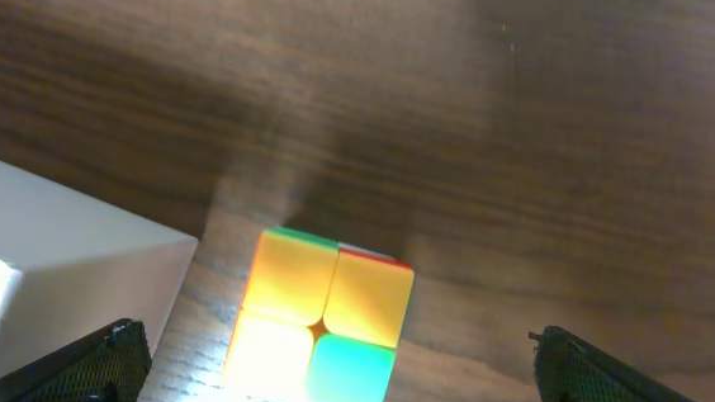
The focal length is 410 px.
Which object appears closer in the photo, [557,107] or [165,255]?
[165,255]

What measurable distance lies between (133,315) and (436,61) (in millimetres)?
155

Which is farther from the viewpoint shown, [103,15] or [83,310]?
[103,15]

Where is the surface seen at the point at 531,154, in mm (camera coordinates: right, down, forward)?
(76, -20, 184)

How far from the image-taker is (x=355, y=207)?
0.177 m

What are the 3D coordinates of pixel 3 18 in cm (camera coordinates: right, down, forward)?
(-15.4, -7.9, 17.0)

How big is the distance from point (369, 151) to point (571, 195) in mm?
90

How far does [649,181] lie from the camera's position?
187mm

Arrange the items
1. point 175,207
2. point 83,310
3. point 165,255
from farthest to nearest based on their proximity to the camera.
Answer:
point 175,207, point 165,255, point 83,310

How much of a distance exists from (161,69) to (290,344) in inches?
5.11

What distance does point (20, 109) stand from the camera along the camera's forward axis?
169mm

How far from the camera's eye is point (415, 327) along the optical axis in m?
0.176

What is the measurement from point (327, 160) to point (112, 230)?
0.284 feet

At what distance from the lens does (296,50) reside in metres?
0.178

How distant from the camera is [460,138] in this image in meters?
0.182

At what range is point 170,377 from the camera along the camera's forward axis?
16.8 cm

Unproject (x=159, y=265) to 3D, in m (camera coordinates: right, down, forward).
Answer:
(-0.068, 0.022, 0.137)

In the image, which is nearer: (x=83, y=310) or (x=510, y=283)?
(x=83, y=310)

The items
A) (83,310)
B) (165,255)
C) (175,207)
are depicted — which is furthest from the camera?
(175,207)

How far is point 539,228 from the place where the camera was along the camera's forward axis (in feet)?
0.597

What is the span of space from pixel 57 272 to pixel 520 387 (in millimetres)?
176

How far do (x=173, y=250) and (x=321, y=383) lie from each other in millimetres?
72

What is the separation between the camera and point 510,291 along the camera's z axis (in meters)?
0.180
